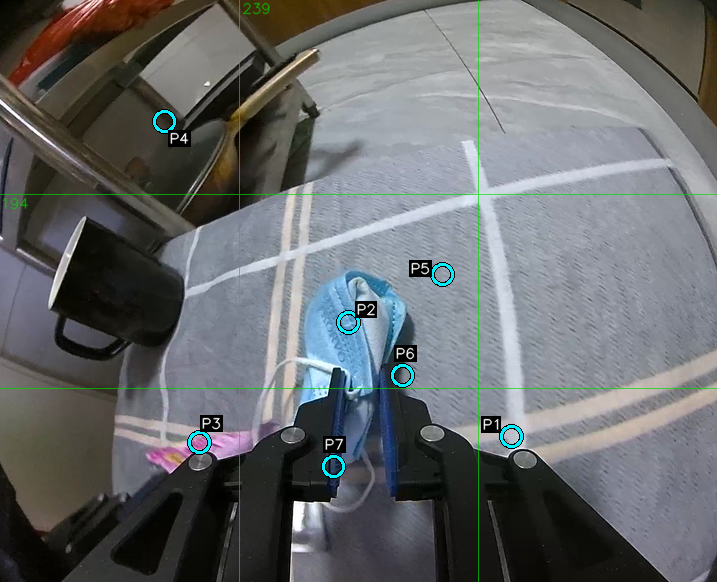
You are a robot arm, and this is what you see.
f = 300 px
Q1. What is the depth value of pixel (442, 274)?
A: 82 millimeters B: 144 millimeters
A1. B

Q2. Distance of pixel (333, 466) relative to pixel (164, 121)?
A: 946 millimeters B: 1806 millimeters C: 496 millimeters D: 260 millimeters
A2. A

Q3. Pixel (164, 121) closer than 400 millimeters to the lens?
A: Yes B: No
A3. B

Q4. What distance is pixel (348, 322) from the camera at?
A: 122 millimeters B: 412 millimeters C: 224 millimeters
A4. A

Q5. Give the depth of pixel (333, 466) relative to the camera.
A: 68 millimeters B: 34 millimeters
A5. A

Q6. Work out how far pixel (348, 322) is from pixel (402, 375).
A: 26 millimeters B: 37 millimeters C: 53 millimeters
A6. B

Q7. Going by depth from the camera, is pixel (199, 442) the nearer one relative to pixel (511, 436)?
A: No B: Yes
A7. A

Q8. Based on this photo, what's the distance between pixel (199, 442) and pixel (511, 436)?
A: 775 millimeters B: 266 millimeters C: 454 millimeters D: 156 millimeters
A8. D

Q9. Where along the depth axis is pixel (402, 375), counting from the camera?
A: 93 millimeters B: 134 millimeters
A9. B

